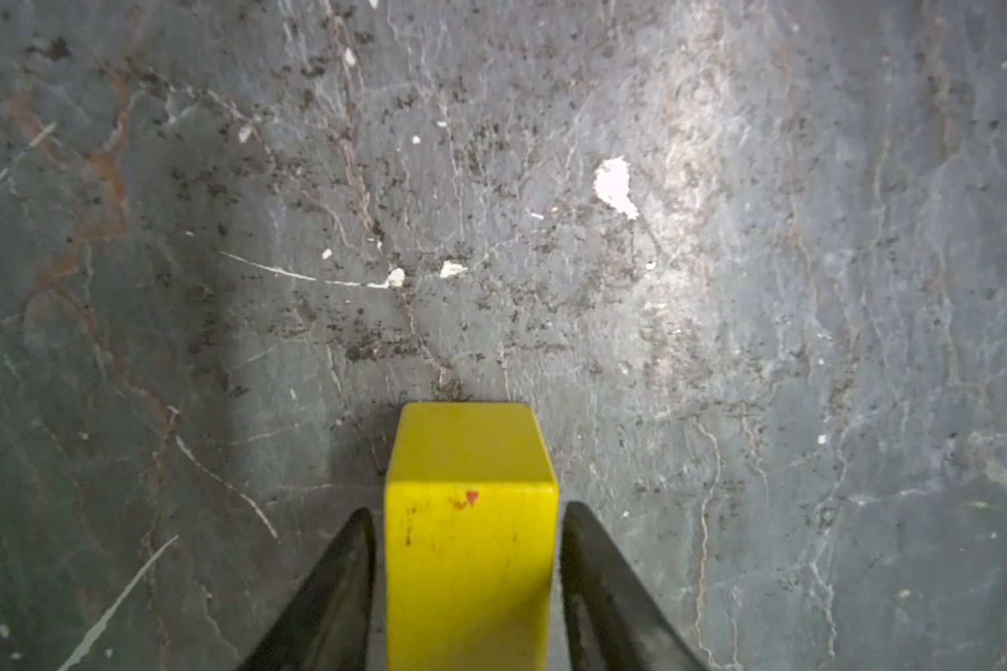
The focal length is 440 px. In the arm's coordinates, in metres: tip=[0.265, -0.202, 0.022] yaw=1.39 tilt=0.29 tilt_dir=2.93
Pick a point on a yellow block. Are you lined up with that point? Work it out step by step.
Yellow block: pixel (470, 552)
Where the gripper would land: (468, 535)
Offset right in the picture ≈ 0.001 m
Offset up in the picture ≈ 0.013 m, ignoring height (the point only appears below the landing spot because of the viewpoint)
Picture right, in the arm's axes = (cos(yaw), sin(yaw)) = (cos(1.39), sin(1.39)) = (0.180, 0.984)
Picture up, in the arm's axes = (-sin(yaw), cos(yaw)) = (-0.984, 0.180)
Move = offset right × picture right + offset up × picture up = 0.001 × (0.180, 0.984) + 0.013 × (-0.984, 0.180) = (-0.013, 0.003) m
Target = tip + move = (0.265, -0.202) + (-0.013, 0.003) = (0.252, -0.199) m
Length of the move = √((-0.013)² + 0.003²) = 0.013 m
Lined up (within 0.02 m)? 0.013 < 0.02, so yes
